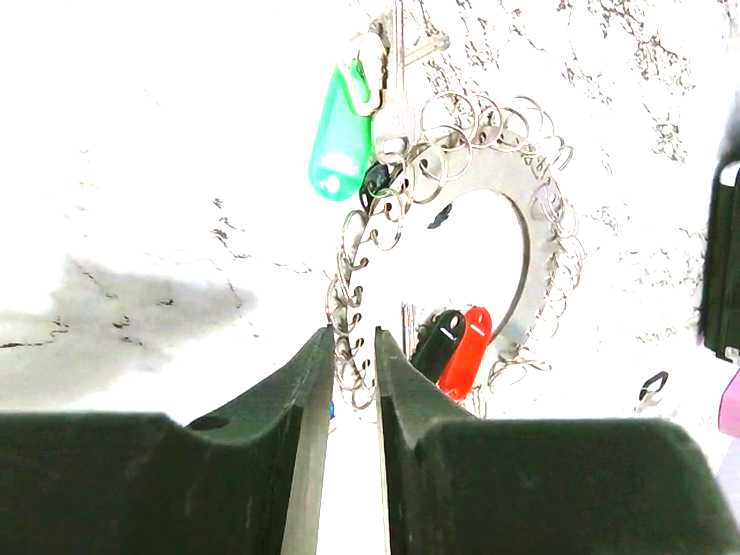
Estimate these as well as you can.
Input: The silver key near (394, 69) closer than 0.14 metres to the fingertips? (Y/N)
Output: Y
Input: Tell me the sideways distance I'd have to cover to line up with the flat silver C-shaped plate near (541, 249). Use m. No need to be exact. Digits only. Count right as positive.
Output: +0.10
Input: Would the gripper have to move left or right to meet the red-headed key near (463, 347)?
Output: right
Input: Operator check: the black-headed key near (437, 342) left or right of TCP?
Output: right
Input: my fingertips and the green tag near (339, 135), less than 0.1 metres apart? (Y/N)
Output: Y
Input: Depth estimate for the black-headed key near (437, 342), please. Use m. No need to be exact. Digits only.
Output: 0.21
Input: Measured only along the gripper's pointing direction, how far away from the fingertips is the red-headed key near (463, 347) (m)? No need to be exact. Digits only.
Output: 0.04
